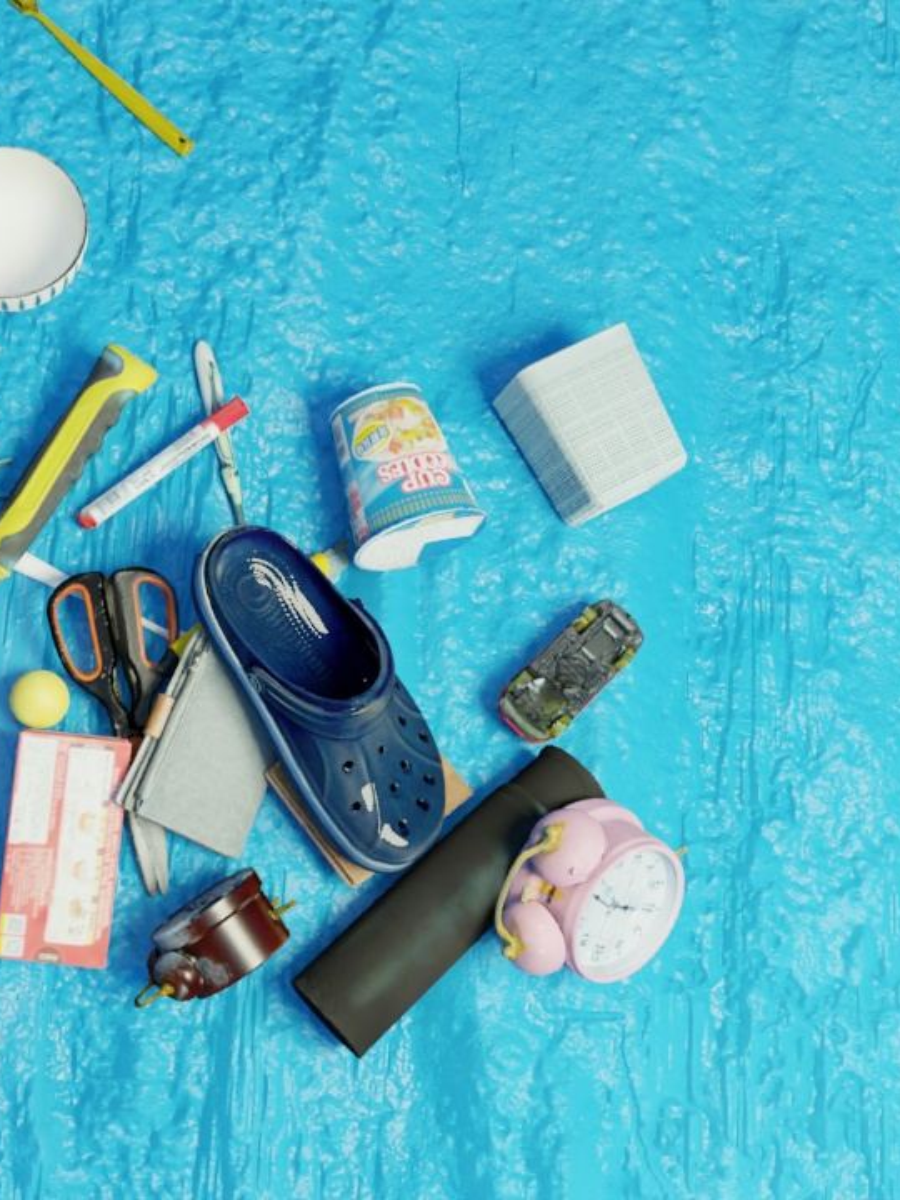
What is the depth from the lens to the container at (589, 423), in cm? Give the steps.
Edges: (554, 353), (628, 500)
True size across the view ~ 11.9 cm
Size in pixels = sqrt((628 - 554)**2 + (500 - 353)**2) = 165 px
Focal length ~ 1530 px
Distance = focal length * true size / size in pixels = 1530 * 11.9 / 165 = 110.3 cm
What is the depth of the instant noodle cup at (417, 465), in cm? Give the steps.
Edges: (337, 404), (418, 560)
True size across the view ~ 12.4 cm
Size in pixels = sqrt((418 - 337)**2 + (560 - 404)**2) = 176 px
Distance = focal length * true size / size in pixels = 1530 * 12.4 / 176 = 107.8 cm
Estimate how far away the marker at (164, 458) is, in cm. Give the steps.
Edges: (80, 524), (245, 402)
True size across the view ~ 14.7 cm
Size in pixels = sqrt((245 - 80)**2 + (524 - 402)**2) = 205 px
Distance = focal length * true size / size in pixels = 1530 * 14.7 / 205 = 109.7 cm
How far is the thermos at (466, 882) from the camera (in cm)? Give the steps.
Edges: (323, 1021), (582, 764)
True size across the view ~ 24.6 cm
Size in pixels = sqrt((582 - 323)**2 + (1021 - 764)**2) = 365 px
Distance = focal length * true size / size in pixels = 1530 * 24.6 / 365 = 103.1 cm
